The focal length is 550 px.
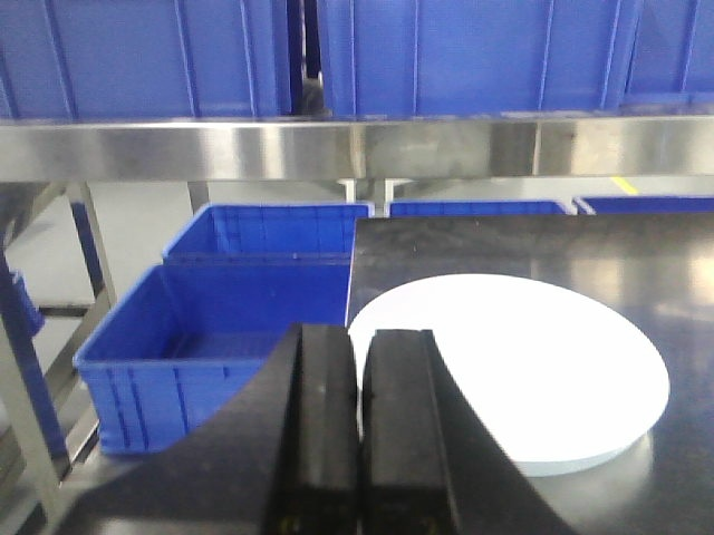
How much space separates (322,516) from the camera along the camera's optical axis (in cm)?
7.8

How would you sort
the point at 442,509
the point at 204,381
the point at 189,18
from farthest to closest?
the point at 204,381 → the point at 189,18 → the point at 442,509

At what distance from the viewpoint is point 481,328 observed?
1.299ft

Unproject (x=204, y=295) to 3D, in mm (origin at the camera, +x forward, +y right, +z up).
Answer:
(1114, -279, -102)

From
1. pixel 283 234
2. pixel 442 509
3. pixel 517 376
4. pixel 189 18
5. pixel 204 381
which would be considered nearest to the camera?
pixel 442 509

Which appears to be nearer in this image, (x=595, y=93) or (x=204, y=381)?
(x=595, y=93)

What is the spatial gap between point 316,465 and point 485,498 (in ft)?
0.08

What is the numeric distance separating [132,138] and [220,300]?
23.59 inches

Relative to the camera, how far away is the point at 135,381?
79.7 cm

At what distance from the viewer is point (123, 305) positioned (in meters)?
0.94

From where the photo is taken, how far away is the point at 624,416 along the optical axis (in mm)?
302

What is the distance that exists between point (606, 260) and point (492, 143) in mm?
152

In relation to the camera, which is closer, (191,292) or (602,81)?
(602,81)

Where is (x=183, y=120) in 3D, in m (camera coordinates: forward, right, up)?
(0.569, -0.164, 0.129)

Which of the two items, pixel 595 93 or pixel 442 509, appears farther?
pixel 595 93

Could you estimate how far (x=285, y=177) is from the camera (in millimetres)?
567

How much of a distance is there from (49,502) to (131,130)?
594mm

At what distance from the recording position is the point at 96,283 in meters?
1.35

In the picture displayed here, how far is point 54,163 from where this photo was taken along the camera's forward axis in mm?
573

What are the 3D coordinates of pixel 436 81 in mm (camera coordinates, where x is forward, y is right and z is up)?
(580, 98, 172)

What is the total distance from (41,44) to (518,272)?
1.703 feet

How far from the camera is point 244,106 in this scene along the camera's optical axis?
583mm
